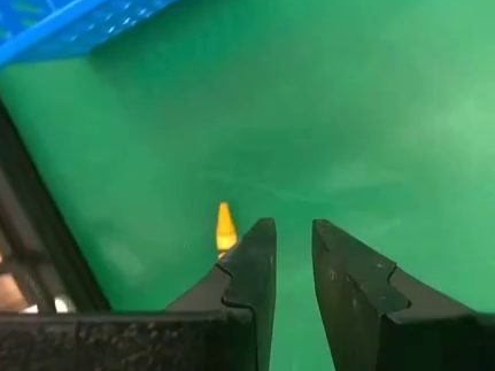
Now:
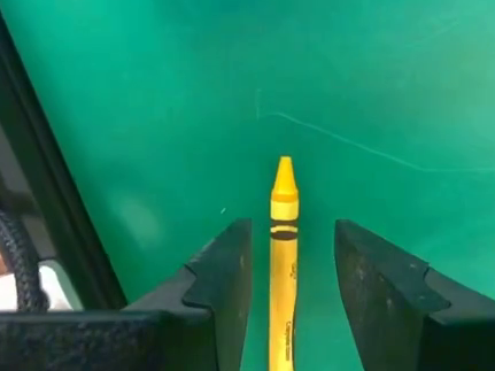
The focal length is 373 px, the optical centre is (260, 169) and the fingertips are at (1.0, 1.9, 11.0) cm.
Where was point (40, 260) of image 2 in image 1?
[55, 295]
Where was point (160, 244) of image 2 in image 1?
[143, 278]
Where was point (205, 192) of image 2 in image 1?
[170, 234]
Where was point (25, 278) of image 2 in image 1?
[45, 308]
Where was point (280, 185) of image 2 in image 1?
[222, 223]
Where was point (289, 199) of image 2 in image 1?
[227, 233]
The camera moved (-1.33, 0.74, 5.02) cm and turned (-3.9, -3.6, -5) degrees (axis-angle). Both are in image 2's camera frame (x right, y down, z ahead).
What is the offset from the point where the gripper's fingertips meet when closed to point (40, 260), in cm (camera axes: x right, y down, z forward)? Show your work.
In image 1: (55, 295)
Lens distortion: small
With the camera's turn undone = (55, 295) rotated by (3.9, 3.6, 5) degrees = (79, 248)
Disparity in x = 79 - 40 = 39 px
Pixels from centre = 79 - 260 = -181 px
Depth = (focal length × move right - pixels from centre × move ahead) / disparity = (373 × (-1.33) - (-181) × 5.02) / 39 = (-496.09 - (-908.62)) / 39 = 412.53 / 39 = 10.6 cm
Right of the camera = (x - centre x) × depth / focal length = (40 - 260) × 10.6 / 373 = -6.3 cm
Down from the camera = (y - centre y) × depth / focal length = (260 - 169) × 10.6 / 373 = 2.6 cm
Offset = (right, down, depth) - fingertips = (-6.3, 2.6, 10.6) - (1.0, 1.9, 11.0) = (-7.3, 0.7, -0.4) cm
Between the fingers? no
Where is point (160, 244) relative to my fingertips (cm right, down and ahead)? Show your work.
In image 1: (143, 278)
Lens distortion: small
With the camera's turn undone = (143, 278) rotated by (3.9, 3.6, 5) degrees = (162, 240)
Disparity in y = 240 - 244 = -4 px, too small to triangulate
Estimated depth ≈ 12.9 cm
Right of the camera = (x - centre x) × depth / focal length = (160 - 260) × 12.9 / 373 = -3.5 cm
Down from the camera = (y - centre y) × depth / focal length = (244 - 169) × 12.9 / 373 = 2.6 cm
Offset = (right, down, depth) - fingertips = (-3.5, 2.6, 12.9) - (1.0, 1.9, 11.0) = (-4.5, 0.7, 1.9) cm
Between the fingers? no
